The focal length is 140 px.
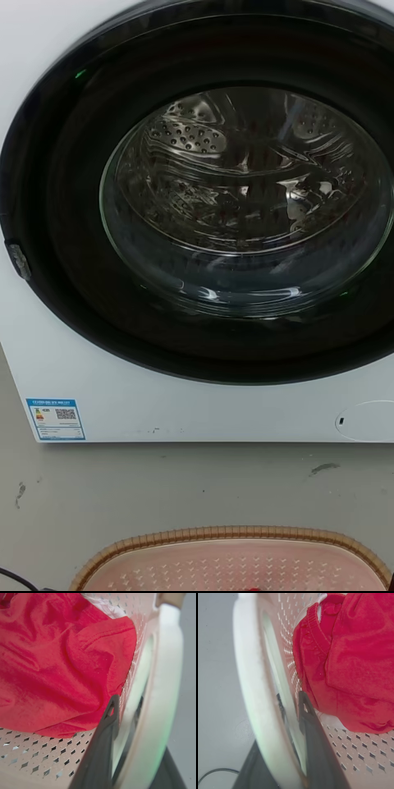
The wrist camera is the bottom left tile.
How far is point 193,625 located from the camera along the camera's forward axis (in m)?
0.319

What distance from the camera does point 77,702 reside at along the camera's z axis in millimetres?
204

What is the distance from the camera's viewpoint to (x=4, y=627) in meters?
0.225

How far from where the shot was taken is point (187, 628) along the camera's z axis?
32.3 centimetres

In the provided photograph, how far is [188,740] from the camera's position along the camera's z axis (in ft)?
0.767
